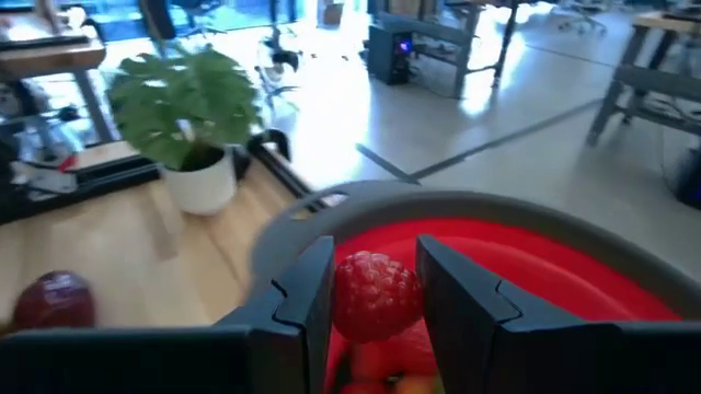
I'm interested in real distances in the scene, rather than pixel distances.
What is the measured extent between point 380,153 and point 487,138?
0.823 m

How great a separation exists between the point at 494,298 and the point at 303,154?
2324 millimetres

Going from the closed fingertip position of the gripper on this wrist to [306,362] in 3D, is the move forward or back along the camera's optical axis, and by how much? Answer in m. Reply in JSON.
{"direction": "back", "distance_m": 0.044}

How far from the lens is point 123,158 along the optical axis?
0.616 m

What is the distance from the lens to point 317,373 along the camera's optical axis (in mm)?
76

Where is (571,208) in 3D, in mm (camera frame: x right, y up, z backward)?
(1205, -66, -1901)

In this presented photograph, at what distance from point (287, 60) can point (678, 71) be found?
2792 millimetres

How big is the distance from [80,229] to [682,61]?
3268mm

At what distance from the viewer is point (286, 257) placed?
0.529 feet

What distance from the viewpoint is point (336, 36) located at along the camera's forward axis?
15.141ft

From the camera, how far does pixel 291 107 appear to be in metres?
2.993

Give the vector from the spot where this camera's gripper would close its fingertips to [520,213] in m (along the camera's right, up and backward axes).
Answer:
(0.086, 0.009, -0.088)

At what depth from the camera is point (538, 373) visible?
0.158 ft

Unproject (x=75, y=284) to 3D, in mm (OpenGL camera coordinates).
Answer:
(-268, -87, -348)

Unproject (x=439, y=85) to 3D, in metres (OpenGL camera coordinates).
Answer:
(0.888, 1.054, -3.402)

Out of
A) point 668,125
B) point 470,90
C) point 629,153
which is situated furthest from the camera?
point 470,90

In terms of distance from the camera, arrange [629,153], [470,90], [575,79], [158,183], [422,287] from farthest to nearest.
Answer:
1. [575,79]
2. [470,90]
3. [629,153]
4. [158,183]
5. [422,287]

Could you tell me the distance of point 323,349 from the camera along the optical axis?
0.083 meters

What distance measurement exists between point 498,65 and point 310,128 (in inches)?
81.59

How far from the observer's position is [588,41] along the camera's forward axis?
15.072 ft

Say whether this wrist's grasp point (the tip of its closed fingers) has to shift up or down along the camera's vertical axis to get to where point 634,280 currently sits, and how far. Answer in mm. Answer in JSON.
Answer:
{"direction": "down", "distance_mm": 21}

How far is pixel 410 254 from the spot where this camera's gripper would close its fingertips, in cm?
9.5

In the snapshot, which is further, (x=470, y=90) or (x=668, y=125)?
(x=470, y=90)

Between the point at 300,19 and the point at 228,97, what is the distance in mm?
4773

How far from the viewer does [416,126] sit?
270.9 cm

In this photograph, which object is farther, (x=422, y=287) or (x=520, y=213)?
(x=520, y=213)

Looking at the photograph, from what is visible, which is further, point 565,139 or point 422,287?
point 565,139
